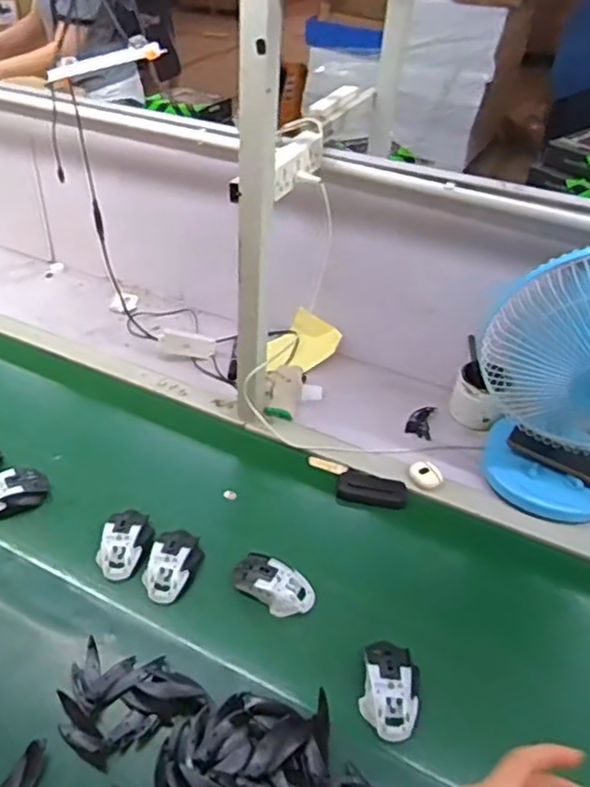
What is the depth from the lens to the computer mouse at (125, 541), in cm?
95.1
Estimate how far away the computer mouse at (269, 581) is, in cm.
90.6
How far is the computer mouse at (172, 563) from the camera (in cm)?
92.1
